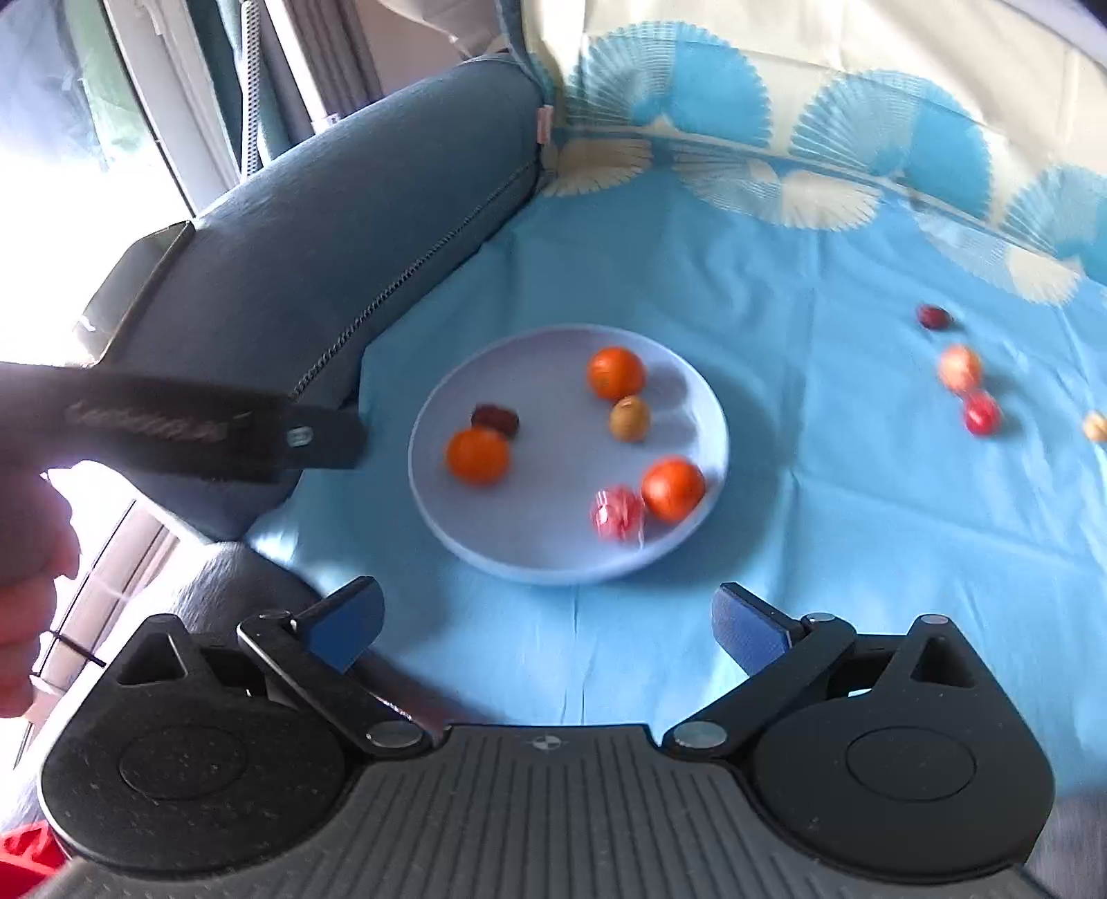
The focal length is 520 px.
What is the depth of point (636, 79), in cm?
50.2
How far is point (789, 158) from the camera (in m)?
0.497
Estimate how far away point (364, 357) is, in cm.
39.3
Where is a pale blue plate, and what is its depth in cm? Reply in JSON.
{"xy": [553, 553], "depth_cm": 28.5}
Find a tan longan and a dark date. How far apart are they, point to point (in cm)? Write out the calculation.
Tan longan: at (628, 418), depth ~ 31.3 cm
Dark date: at (495, 418), depth ~ 33.4 cm
Gap in the image plane ~ 8.3 cm
Depth gap = 33.4 - 31.3 = 2.1 cm
Straight-line distance = sqrt(gap in the image plane**2 + depth gap**2) = sqrt(8.3**2 + 2.1**2) = 8.6 cm
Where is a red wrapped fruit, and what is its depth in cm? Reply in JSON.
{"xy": [618, 512], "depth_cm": 27.5}
